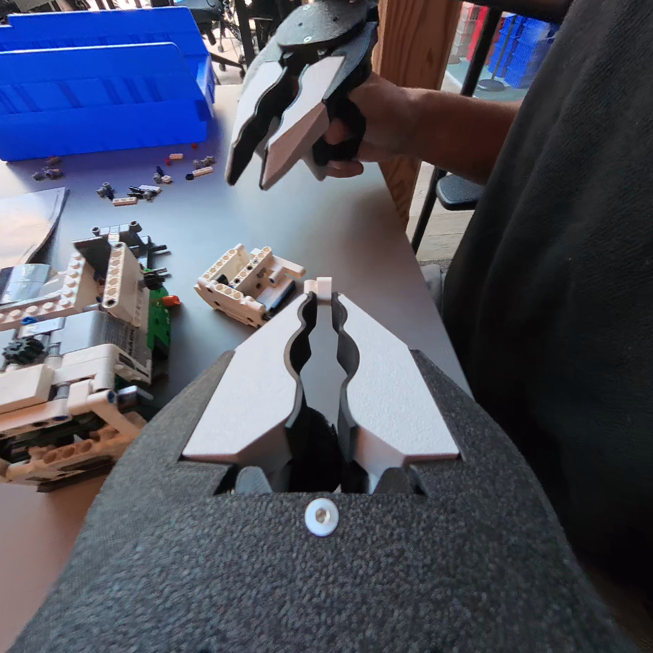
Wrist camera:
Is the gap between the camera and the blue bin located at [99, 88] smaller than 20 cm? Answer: Nope.
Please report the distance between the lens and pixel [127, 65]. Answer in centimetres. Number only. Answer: 30.9
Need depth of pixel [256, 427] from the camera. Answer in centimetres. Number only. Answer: 7.0
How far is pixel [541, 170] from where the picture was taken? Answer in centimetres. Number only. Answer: 19.2
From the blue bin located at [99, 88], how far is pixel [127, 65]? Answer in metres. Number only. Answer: 0.046
